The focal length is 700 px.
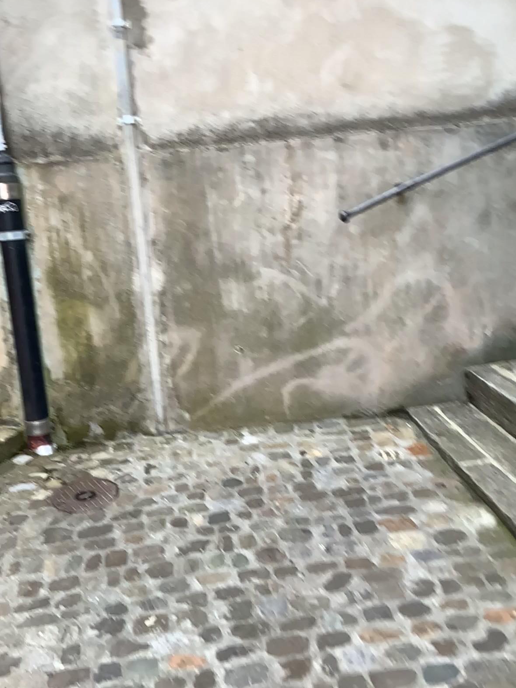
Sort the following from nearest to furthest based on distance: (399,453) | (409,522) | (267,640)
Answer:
1. (267,640)
2. (409,522)
3. (399,453)

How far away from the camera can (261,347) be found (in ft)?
10.6

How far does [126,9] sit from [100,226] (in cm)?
92

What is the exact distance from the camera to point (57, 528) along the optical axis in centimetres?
249

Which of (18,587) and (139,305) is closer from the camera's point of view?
(18,587)

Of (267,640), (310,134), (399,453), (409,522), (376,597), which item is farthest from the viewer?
(310,134)

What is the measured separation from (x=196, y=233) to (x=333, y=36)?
1053mm

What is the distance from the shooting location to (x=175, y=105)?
9.96 ft

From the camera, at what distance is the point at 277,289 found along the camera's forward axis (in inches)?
126

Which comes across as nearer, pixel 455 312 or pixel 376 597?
pixel 376 597

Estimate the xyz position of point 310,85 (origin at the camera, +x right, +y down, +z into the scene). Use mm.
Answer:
(233, -1144, 3078)

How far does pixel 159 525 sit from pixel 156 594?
14.2 inches

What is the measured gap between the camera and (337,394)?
331cm

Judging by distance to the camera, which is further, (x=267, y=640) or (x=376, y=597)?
(x=376, y=597)

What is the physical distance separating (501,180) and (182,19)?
1.59m

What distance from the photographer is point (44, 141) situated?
3.01 metres

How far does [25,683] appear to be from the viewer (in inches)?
72.7

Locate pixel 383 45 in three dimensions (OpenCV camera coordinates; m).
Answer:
(0.55, -1.32, 3.08)

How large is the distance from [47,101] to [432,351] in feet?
6.78

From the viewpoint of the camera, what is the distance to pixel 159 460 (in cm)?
298

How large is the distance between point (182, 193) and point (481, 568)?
192 cm

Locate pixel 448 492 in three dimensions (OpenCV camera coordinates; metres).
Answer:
(0.70, 0.54, 2.59)

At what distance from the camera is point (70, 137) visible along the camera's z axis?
3.02 metres
